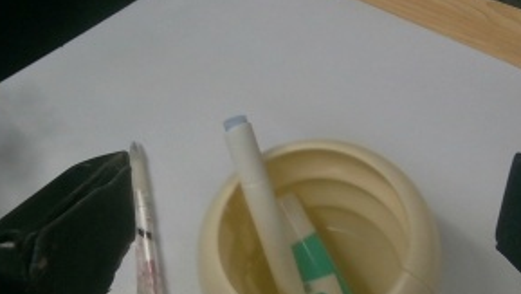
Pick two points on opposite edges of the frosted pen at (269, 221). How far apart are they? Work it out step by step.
Physical span ~ 1.3 cm
Edges: (254, 226), (282, 217)
Span in the image = sqrt((282 - 254)**2 + (226 - 217)**2) = 29 px
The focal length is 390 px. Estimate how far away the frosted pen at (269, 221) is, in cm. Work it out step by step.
Distance from the camera = focal length * physical span / span in the image = 390 * 1.3 / 29 = 17.5 cm
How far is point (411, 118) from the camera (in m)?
0.303
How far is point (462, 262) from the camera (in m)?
0.234
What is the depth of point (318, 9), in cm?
40.5
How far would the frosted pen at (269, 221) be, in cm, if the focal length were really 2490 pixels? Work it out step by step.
Distance from the camera = focal length * physical span / span in the image = 2490 * 1.3 / 29 = 111.6 cm
